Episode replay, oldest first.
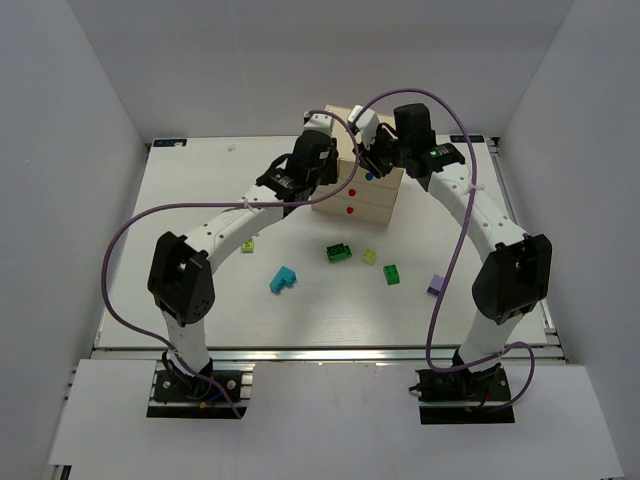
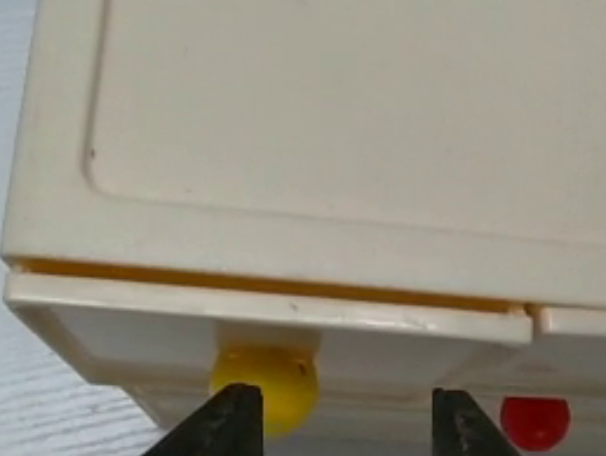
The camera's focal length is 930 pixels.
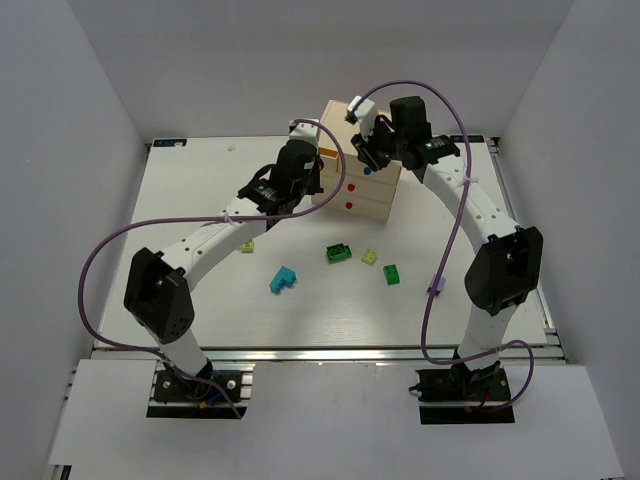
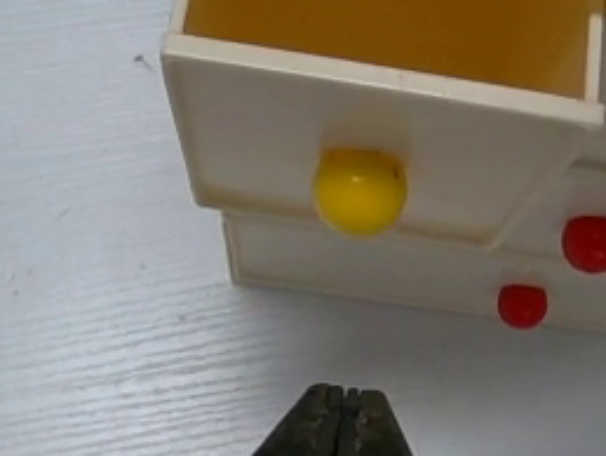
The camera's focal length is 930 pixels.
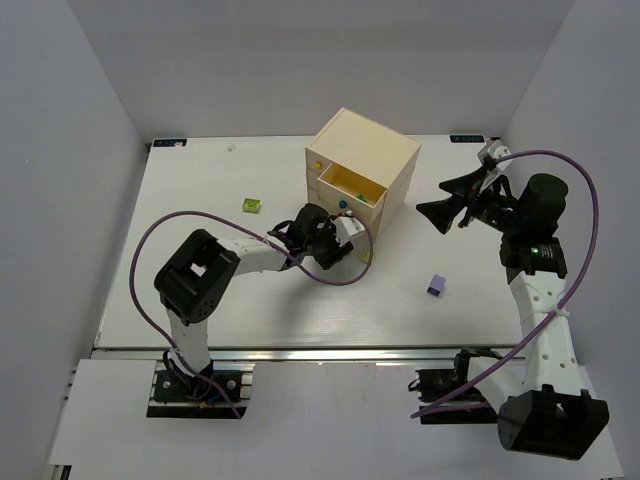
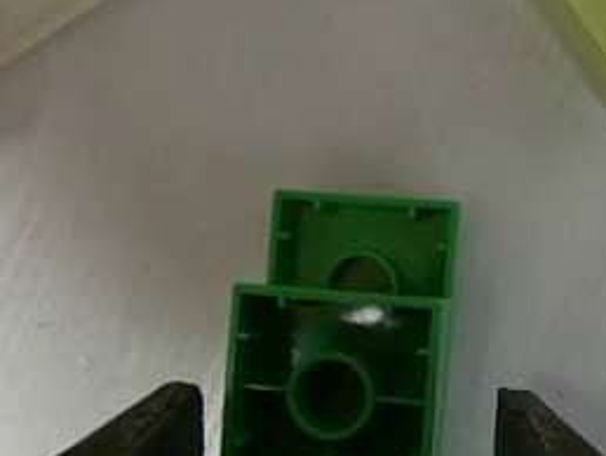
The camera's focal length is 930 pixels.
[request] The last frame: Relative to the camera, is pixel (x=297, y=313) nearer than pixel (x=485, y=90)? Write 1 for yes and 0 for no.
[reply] 1
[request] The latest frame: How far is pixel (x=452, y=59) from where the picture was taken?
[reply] Pixel (x=452, y=59) sits about 16.6 centimeters away.
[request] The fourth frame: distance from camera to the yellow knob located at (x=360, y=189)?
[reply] Depth: 18.4 centimeters.
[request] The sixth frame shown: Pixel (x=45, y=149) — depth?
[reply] Roughly 18.3 centimeters from the viewpoint.
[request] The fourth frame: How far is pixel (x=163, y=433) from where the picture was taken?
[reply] 36.6 centimeters or so.
